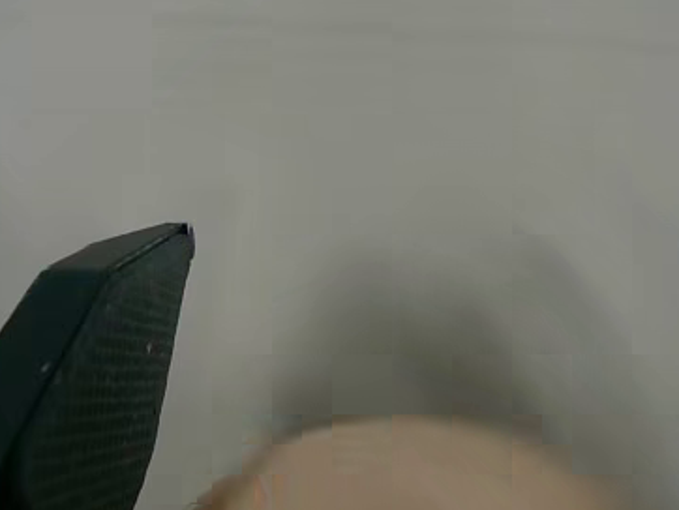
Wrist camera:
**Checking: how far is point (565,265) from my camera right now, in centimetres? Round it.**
14

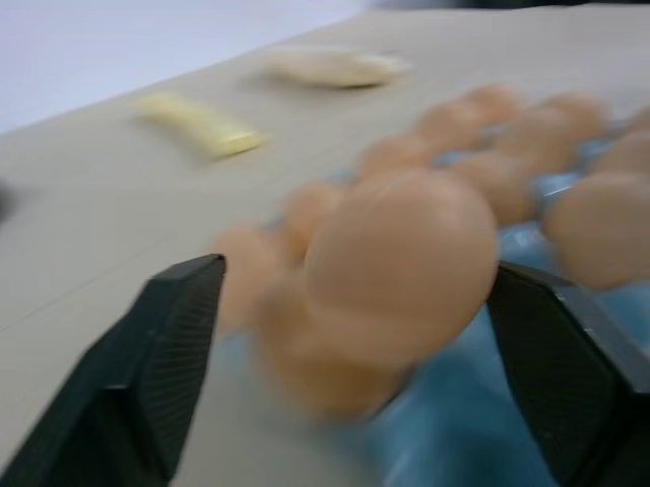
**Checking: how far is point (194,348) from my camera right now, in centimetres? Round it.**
8

